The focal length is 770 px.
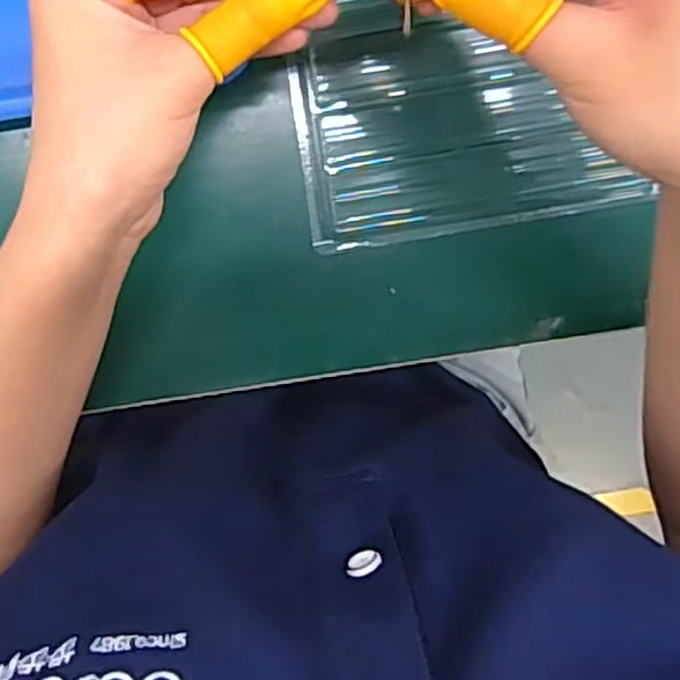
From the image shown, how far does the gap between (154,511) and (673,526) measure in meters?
0.253

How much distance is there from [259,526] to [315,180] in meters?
0.165

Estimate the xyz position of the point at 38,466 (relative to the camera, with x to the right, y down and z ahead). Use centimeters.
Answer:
(-12.4, 5.1, 30.0)

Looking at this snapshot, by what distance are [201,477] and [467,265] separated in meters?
0.170

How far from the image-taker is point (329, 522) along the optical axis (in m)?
0.257

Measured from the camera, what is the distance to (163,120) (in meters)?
0.226

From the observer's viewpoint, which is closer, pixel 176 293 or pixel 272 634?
pixel 272 634

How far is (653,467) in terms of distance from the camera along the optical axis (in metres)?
0.391

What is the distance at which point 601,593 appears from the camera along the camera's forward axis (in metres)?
0.245

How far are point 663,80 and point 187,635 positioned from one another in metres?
0.205

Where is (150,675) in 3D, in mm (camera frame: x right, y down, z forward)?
(-52, 89, 207)

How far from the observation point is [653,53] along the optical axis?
8.91 inches

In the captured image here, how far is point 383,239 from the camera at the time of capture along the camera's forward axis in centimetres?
36.7

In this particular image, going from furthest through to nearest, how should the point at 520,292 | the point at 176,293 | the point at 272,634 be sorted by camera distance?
the point at 520,292
the point at 176,293
the point at 272,634

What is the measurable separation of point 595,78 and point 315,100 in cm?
14.2

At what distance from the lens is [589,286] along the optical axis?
0.388 metres

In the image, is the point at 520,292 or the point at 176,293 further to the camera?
the point at 520,292

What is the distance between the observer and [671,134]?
235 millimetres

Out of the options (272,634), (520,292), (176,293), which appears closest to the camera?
(272,634)

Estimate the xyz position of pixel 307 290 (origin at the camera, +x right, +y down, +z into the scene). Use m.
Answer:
(-0.018, -0.024, 0.360)

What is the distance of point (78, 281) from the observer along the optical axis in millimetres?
244
